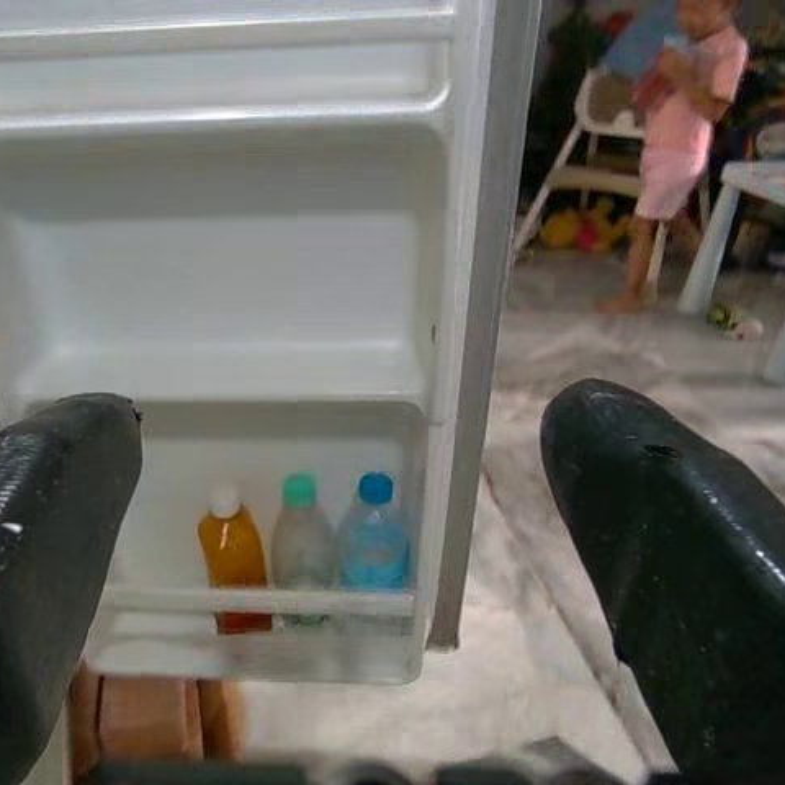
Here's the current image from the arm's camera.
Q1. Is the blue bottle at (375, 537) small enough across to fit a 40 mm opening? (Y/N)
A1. N

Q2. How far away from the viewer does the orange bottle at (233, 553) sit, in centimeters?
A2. About 62.2 cm

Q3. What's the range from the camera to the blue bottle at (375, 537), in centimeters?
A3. About 59.4 cm

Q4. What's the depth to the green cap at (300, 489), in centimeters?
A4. About 59.1 cm

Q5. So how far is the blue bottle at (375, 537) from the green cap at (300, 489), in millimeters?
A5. About 79 mm

